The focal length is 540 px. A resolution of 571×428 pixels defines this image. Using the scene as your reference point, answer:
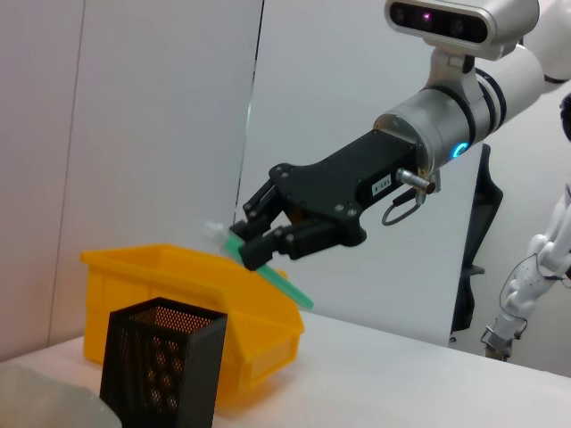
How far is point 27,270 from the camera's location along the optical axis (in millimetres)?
598

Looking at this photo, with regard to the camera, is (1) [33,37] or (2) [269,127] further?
(2) [269,127]

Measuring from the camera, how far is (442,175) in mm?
867

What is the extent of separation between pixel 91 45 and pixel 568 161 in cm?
237.2

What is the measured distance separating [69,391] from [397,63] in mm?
696

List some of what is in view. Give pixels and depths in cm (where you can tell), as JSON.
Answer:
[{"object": "glue", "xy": [284, 283]}, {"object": "pen holder", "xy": [161, 366], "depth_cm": 41.6}]

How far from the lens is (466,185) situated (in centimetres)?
85.8

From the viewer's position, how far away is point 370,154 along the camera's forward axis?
387 mm

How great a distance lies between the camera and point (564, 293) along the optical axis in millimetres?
2515

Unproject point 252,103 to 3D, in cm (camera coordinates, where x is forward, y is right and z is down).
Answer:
(97.6, -4.9, -20.2)

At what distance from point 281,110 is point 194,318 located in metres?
0.555

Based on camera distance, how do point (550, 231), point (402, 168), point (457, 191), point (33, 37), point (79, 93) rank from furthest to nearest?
point (550, 231) > point (457, 191) > point (79, 93) > point (33, 37) > point (402, 168)

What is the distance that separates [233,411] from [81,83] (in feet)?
1.306

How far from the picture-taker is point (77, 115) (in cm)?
62.6

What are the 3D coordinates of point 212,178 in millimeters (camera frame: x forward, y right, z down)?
(909, -112, -63)

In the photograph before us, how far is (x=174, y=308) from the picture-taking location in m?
0.490

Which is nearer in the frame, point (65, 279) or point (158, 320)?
point (158, 320)

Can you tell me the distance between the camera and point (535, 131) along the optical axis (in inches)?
98.63
